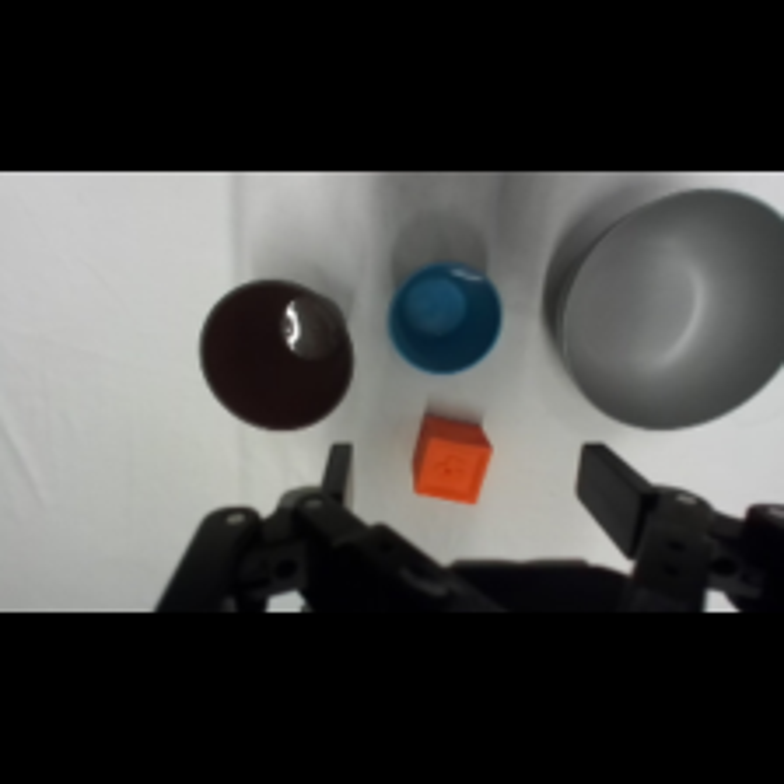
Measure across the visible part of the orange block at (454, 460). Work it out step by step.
Physical size ≈ 5.8 cm
Endpoints: (418, 454), (487, 467)
Apparent size = √((487 − 418)² + (467 − 454)²) = 70 px
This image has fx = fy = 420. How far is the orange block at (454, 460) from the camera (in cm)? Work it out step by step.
Depth = focal length × physical size ÷ apparent size = 420 × 5.8 ÷ 70 = 34.8 cm
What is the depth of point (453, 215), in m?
0.34
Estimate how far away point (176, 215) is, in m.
0.35
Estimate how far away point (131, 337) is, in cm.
37.6
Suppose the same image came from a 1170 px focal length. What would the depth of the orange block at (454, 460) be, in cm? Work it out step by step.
Depth = focal length × physical size ÷ apparent size = 1170 × 5.8 ÷ 70 = 96.9 cm
